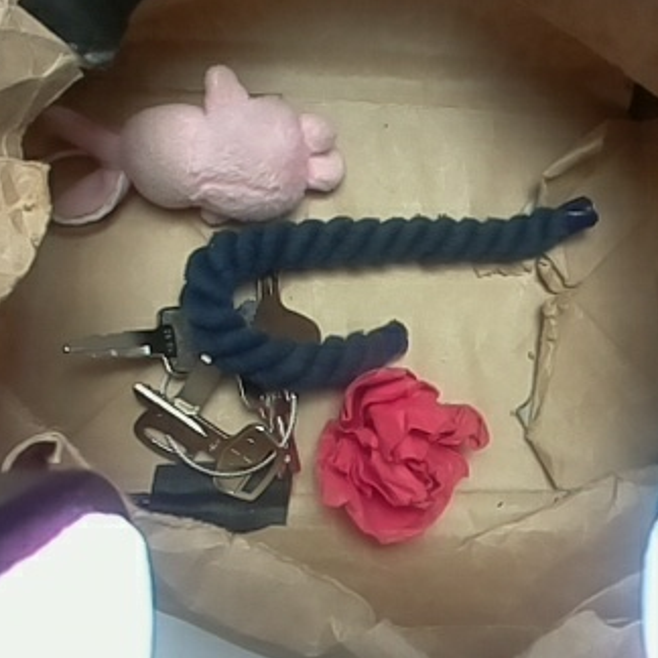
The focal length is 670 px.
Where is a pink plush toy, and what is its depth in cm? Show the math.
Position in the image: (238, 157)
Edge pixels: (94, 157), (334, 133)
Size in pixels = √((334 - 94)² + (157 - 133)²) = 241 px
True size ≈ 8.5 cm
Distance = focal length · true size / size in pixels = 670 · 8.5 / 241 = 23.6 cm
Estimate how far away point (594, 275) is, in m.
0.271
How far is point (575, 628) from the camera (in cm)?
14.4
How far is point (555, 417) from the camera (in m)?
0.259
